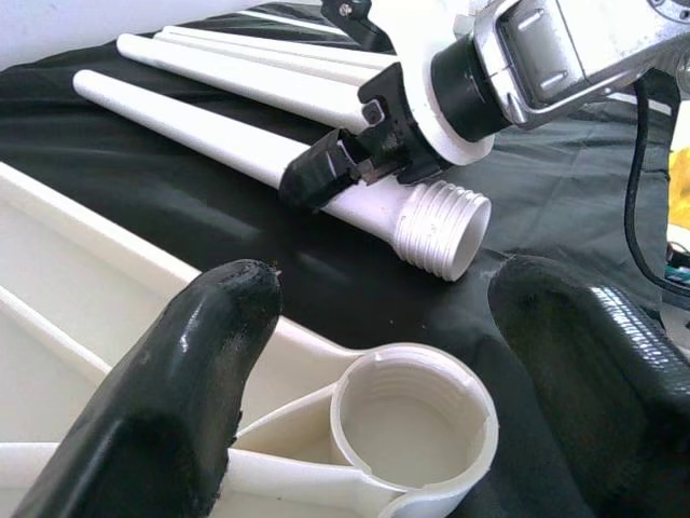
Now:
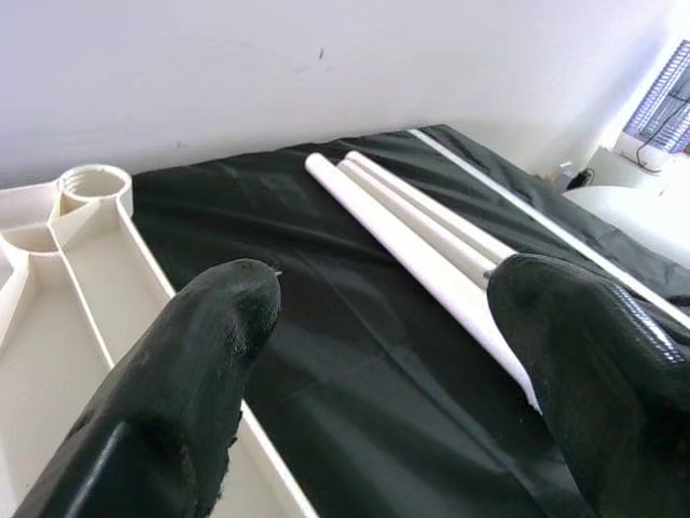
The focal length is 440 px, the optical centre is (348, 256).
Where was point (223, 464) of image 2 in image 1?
on the gripper
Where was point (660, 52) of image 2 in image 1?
out of view
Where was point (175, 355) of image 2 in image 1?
on the gripper
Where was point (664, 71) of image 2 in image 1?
out of view
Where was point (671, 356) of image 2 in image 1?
on the gripper
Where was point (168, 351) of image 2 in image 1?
on the gripper
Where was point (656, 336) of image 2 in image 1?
on the gripper
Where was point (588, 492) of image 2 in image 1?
on the gripper
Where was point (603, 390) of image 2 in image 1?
on the gripper
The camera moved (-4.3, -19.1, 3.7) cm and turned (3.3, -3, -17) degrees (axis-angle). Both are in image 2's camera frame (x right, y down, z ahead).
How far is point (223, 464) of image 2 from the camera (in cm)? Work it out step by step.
Same point in image 1: it moves with the camera, so can't triangulate
Estimated depth ≈ 7.5 cm
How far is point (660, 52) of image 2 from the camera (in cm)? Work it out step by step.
Same point in image 1: out of view, so can't triangulate
Estimated depth ≈ 134.7 cm
